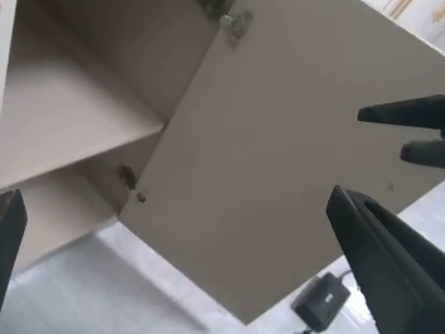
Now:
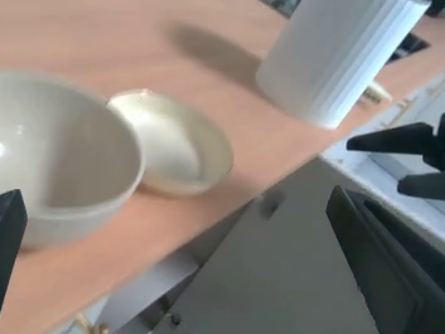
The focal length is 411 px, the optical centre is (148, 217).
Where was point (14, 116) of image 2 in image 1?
out of view
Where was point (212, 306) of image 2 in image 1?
[178, 172]
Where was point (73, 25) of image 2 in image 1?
out of view
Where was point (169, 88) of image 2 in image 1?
out of view
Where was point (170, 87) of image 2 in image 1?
out of view
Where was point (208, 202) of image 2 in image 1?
out of view
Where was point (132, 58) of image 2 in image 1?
out of view
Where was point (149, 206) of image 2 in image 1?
out of view
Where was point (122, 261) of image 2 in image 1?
out of view
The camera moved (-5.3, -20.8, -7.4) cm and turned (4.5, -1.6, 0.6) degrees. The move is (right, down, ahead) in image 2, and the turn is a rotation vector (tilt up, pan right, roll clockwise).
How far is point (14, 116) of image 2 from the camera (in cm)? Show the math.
Same point in image 1: out of view, so can't triangulate
Estimated depth ≈ 34.6 cm
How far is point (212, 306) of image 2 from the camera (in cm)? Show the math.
Same point in image 1: (178, 172)
Lens distortion: small
Without the rotation = (178, 172) rotated by (-4.5, 1.6, -0.6) degrees = (189, 204)
Disparity in y = 204 - 306 = -102 px
Pixels from centre = 204 - 217 = -13 px
Depth = (focal length · move down - pixels from centre · move ahead) / disparity = (411 · (-20.8) - (-13) · (-7.4)) / (-102) = (-8548.8 - 96.2) / (-102) = -8645 / (-102) = 84.8 cm
